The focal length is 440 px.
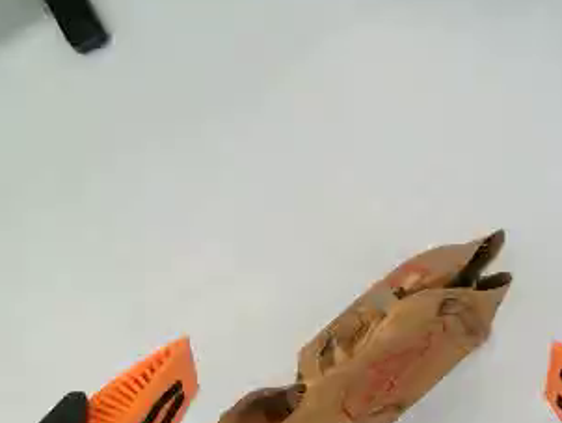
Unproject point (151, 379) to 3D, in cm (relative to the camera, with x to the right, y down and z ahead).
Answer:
(-4.3, 5.7, 15.5)

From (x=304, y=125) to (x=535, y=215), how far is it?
45.4 centimetres

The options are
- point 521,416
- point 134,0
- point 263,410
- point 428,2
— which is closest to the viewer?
point 263,410

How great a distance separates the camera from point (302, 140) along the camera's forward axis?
2.780 feet

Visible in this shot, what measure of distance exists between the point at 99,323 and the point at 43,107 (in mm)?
420

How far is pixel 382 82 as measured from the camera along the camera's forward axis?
2.755ft

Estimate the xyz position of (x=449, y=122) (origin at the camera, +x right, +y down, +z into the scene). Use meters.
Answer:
(0.310, -0.167, 0.802)

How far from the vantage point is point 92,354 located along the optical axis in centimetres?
84.3

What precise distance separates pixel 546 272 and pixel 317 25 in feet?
2.059

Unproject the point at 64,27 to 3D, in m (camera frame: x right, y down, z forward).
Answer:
(-0.382, -0.328, 0.933)

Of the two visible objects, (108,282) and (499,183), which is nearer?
(499,183)

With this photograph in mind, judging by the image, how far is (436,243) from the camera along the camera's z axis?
765 mm

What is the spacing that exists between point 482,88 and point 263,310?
0.575 metres

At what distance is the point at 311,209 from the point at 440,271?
0.381 m

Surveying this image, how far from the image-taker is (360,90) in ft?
2.773

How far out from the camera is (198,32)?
0.926m

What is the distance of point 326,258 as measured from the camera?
79.7cm

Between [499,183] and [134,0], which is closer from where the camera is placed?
[499,183]

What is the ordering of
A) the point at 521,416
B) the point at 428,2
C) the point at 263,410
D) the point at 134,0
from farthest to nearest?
the point at 134,0
the point at 428,2
the point at 521,416
the point at 263,410

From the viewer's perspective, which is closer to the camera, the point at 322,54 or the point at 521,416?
the point at 521,416

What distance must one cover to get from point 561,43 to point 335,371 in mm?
755

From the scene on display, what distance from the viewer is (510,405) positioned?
0.683 m

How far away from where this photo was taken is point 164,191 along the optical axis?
878 millimetres
